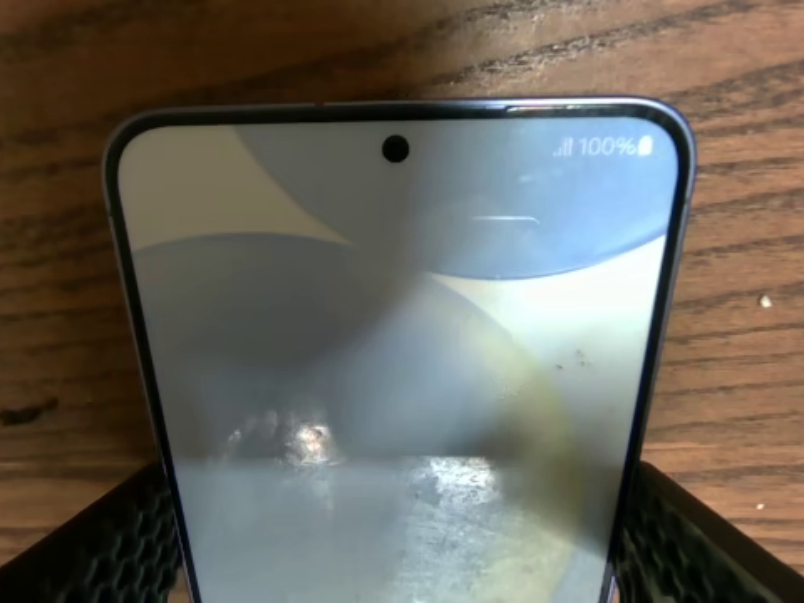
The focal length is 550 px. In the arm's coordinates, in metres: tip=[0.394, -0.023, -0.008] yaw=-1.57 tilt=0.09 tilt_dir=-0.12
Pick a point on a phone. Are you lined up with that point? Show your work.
Phone: at (399, 258)
Spot straight below the gripper: (374, 494)
Error right in the image ≈ 0.003 m
Error up in the image ≈ 0.045 m
Image right, in the arm's axes = (cos(yaw), sin(yaw)) = (cos(-1.57), sin(-1.57)) = (0.001, -1.000)
Image up, in the arm's axes = (-sin(yaw), cos(yaw)) = (1.000, 0.001)
Move = error right × image right + error up × image up = 0.003 × (0.001, -1.000) + 0.045 × (1.000, 0.001) = (0.045, -0.003) m
Target = tip + move = (0.394, -0.023) + (0.045, -0.003) = (0.439, -0.026) m
Length of the move = √(0.045² + (-0.003)²) = 0.045 m
Lined up (within 0.02 m)? 0.045 ≥ 0.02, so no
